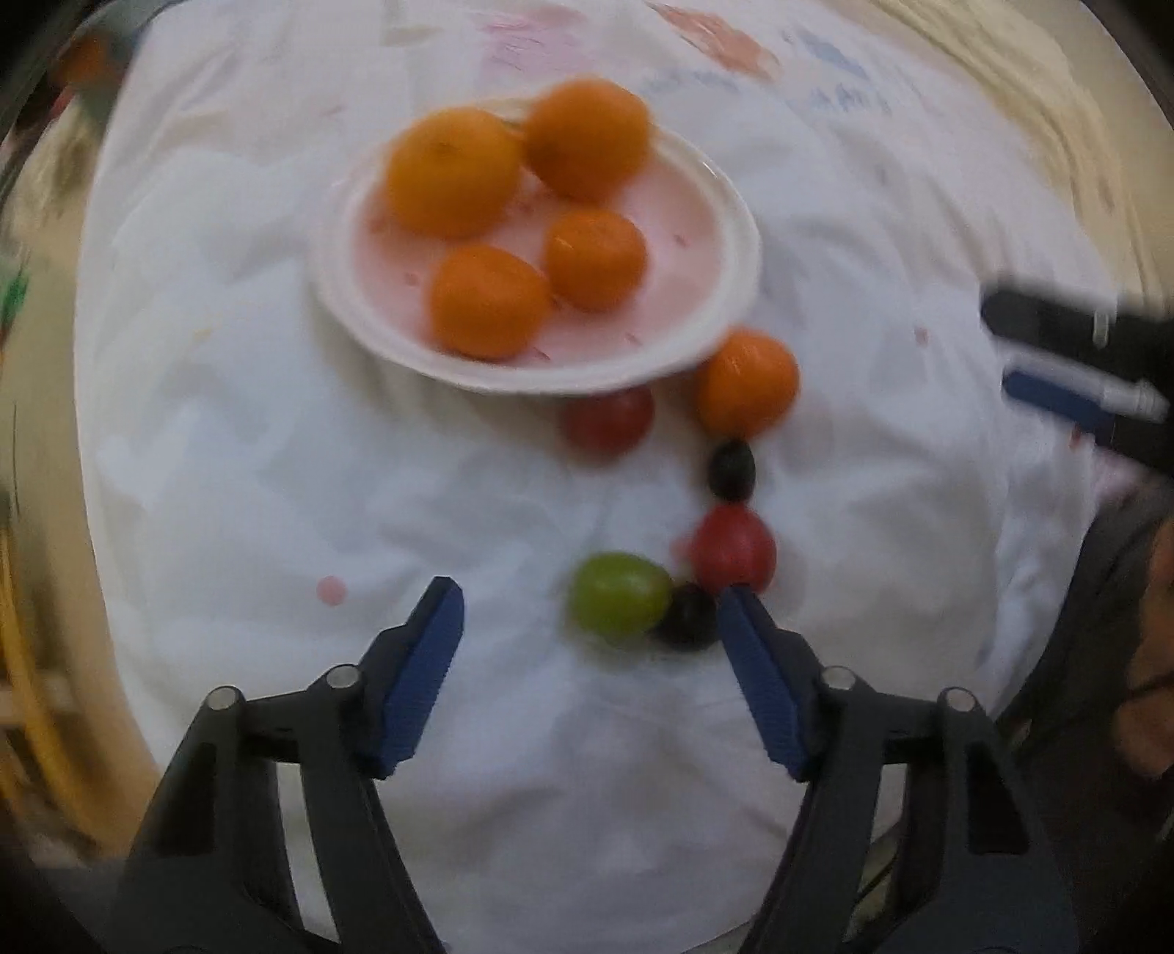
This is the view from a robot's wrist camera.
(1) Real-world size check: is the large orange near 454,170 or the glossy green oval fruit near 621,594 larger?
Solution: the large orange
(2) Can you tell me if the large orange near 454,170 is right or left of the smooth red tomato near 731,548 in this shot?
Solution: left
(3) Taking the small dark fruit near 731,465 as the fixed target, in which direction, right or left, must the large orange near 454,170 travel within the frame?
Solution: right
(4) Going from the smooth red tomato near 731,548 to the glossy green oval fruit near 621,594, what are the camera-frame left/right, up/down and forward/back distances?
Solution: 36 millimeters left / 13 millimeters down / 4 millimeters back
